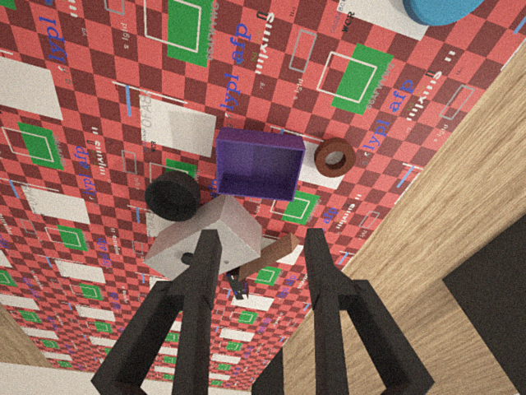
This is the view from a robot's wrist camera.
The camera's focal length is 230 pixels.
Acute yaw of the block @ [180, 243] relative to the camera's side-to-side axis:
35°
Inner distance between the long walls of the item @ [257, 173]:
8.7 cm
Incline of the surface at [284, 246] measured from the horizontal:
90°
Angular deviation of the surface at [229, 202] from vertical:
0°
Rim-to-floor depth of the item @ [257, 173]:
4.4 cm
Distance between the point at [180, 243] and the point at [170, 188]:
10.2 cm
